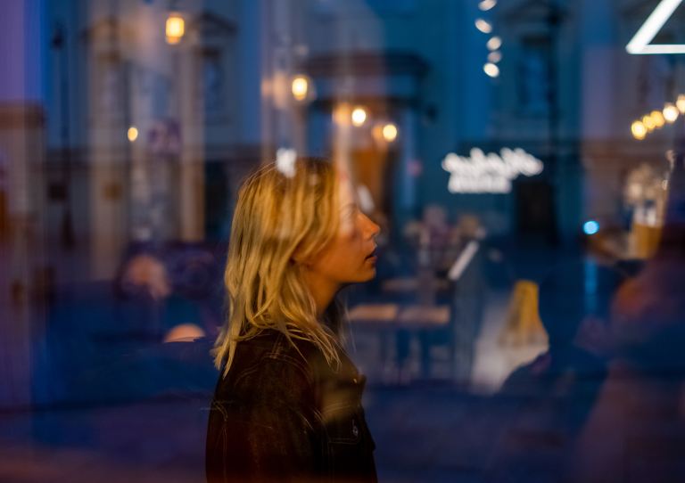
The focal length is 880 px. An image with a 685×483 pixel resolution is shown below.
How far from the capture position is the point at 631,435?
4.79 m

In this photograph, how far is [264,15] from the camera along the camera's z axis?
1147 centimetres

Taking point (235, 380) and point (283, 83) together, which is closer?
point (235, 380)

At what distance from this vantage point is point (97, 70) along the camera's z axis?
1495 cm

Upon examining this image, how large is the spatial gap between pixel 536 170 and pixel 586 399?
5681 millimetres

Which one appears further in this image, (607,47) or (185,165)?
(185,165)

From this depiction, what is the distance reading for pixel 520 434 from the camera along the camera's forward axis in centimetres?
492

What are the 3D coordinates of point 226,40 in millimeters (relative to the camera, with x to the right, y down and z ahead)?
(-1667, -2904, 12656)

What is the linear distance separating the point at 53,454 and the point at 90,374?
158 centimetres

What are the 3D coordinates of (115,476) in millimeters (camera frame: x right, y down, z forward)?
(-1079, 1117, 4168)

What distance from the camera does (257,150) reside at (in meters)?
10.7

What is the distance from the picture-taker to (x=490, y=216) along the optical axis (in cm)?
1050

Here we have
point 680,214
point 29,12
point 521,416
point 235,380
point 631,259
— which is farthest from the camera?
point 29,12

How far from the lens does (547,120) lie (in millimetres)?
11203

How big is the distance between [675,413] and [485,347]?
1.63 metres

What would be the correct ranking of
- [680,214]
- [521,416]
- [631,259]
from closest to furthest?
1. [680,214]
2. [631,259]
3. [521,416]

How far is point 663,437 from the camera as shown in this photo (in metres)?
4.77

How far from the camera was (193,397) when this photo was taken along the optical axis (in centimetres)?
258

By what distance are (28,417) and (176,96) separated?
831 centimetres

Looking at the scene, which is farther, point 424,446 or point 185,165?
point 185,165

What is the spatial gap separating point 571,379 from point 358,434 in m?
3.70

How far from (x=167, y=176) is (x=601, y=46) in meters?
6.80

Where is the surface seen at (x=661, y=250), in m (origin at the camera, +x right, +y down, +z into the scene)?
(1.33, 0.04, 3.64)
